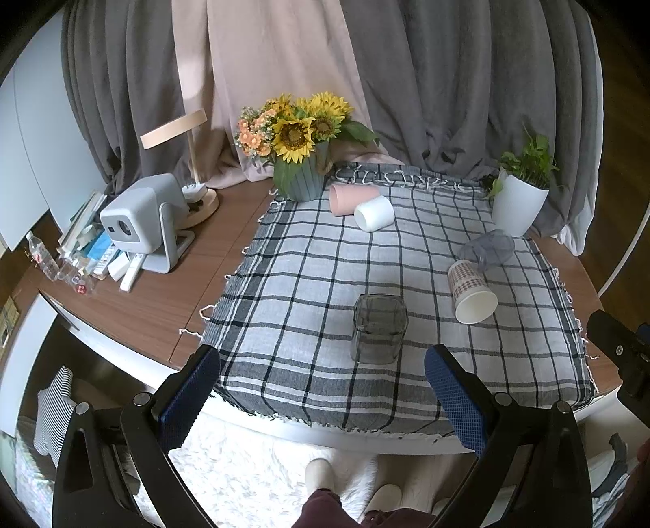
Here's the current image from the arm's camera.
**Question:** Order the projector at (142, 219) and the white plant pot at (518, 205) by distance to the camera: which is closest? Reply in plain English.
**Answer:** The projector is nearer the lens.

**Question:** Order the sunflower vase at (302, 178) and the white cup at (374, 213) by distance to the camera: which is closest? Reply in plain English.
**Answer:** The white cup is nearer the lens.

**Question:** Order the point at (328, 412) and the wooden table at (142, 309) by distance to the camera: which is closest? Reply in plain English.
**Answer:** The point at (328, 412) is nearer the lens.

